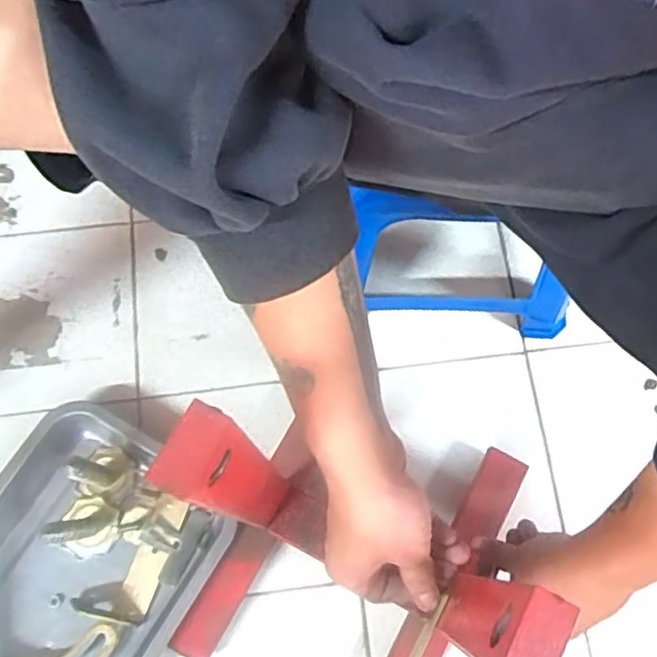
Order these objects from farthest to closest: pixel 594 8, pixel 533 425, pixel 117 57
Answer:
1. pixel 533 425
2. pixel 117 57
3. pixel 594 8

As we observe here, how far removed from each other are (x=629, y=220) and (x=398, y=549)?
0.224 meters

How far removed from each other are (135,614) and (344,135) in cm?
51.8

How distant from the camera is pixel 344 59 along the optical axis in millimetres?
251

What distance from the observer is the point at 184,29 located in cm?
25.6

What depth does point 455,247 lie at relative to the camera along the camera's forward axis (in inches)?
29.12

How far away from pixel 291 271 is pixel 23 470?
450 mm

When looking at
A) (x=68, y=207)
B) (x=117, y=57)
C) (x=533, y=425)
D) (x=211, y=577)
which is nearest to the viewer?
(x=117, y=57)

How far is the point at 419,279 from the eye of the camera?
2.376 ft

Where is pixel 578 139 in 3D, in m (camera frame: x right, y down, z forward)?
(0.107, -0.081, 0.286)

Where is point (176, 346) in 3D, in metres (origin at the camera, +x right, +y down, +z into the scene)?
(-0.160, 0.020, 0.714)

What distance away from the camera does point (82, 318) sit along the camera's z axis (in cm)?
72.7

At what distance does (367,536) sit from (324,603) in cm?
28.7

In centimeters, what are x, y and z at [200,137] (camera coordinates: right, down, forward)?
(-4.8, -7.1, 25.7)

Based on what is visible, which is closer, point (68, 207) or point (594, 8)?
point (594, 8)

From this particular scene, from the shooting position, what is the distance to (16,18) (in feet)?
0.968

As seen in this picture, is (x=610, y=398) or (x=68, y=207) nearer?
(x=610, y=398)

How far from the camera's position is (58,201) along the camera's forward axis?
76.9 centimetres

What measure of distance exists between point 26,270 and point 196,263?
0.184 m

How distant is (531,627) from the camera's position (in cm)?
25.6

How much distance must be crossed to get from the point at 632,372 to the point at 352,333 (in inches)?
18.18

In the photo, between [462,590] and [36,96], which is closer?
[36,96]

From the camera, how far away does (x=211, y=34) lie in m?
0.255
